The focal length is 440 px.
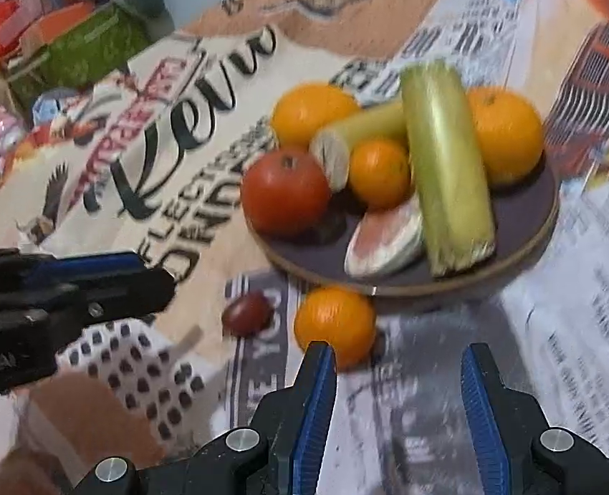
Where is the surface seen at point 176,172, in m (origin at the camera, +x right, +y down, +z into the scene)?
(-0.110, -0.062, 0.363)

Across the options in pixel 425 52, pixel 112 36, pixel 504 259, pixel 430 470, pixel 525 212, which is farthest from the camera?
pixel 112 36

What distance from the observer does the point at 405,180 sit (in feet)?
0.73

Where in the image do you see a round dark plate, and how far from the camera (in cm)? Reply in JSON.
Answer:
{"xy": [408, 287], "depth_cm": 20.0}

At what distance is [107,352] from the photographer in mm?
249

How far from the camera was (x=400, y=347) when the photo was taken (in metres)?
0.20

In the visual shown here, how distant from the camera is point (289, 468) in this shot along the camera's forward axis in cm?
7.3

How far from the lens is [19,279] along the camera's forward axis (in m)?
0.16

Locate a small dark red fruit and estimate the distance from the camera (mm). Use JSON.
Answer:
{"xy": [247, 311], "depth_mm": 233}

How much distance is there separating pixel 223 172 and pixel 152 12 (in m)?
1.46

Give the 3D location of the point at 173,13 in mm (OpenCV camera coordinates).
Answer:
(-543, -876, 1483)

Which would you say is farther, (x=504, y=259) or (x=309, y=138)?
(x=309, y=138)

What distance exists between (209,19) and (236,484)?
24.02 inches

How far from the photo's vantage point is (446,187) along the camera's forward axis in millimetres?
197

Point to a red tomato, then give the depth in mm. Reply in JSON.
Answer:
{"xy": [285, 190], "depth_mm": 228}

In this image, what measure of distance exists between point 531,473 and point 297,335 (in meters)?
0.14

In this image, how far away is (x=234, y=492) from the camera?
0.07 meters

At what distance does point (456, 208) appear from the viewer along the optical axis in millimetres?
193

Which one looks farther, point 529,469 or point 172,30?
point 172,30

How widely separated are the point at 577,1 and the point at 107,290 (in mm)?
492
